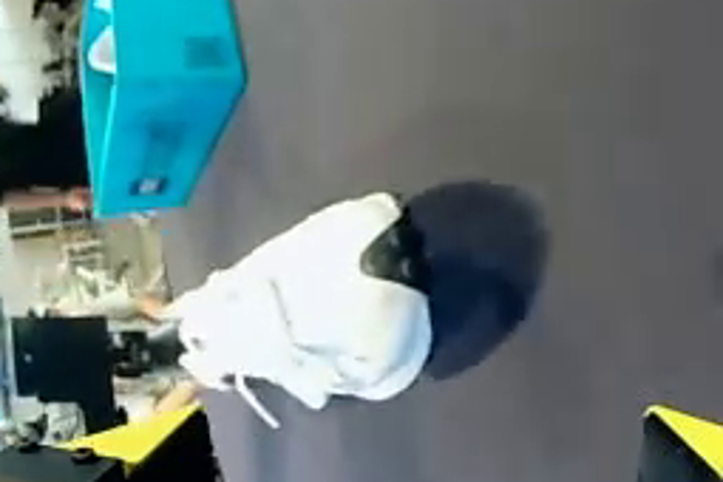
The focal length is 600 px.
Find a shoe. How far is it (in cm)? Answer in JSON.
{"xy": [321, 313], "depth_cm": 28.7}
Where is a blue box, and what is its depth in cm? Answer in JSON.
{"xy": [157, 114], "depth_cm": 59.9}
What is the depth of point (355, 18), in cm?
41.8
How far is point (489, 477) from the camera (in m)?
0.356
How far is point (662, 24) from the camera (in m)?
0.230
